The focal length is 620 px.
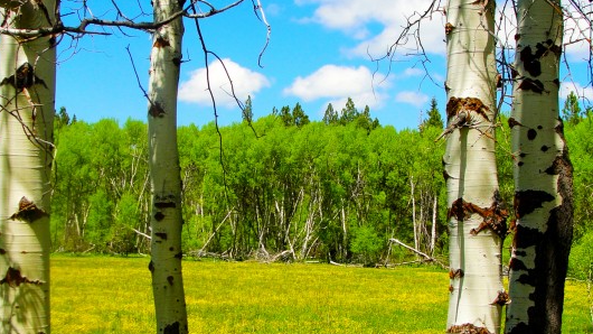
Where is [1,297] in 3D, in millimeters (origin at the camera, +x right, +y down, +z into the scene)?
(-1523, 673, 3135)

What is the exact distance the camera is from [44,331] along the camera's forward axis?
3252 mm

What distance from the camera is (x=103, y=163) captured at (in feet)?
242

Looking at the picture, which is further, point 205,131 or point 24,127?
point 205,131

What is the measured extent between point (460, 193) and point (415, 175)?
2610 inches

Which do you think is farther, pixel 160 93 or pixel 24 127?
pixel 160 93

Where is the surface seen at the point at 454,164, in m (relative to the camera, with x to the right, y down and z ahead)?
(0.79, -0.01, 3.12)

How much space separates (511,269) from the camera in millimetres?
4352

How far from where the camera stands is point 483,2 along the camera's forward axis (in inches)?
126

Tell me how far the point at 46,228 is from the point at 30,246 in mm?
132

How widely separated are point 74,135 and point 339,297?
54.8 m

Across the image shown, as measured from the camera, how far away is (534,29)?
452 cm

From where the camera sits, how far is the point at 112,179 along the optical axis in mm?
75104

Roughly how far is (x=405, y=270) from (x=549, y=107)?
171ft

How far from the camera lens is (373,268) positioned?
56358mm

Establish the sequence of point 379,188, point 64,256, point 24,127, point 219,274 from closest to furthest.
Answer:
point 24,127, point 219,274, point 64,256, point 379,188

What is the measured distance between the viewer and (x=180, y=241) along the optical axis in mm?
4491

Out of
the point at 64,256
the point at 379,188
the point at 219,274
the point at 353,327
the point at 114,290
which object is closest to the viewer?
the point at 353,327

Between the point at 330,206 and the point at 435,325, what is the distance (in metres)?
54.3

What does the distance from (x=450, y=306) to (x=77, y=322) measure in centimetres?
1829

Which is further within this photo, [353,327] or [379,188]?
[379,188]

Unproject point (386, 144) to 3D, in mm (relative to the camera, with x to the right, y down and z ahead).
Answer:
(9985, -2503, 69232)

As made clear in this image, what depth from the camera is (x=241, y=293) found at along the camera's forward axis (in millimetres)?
29860
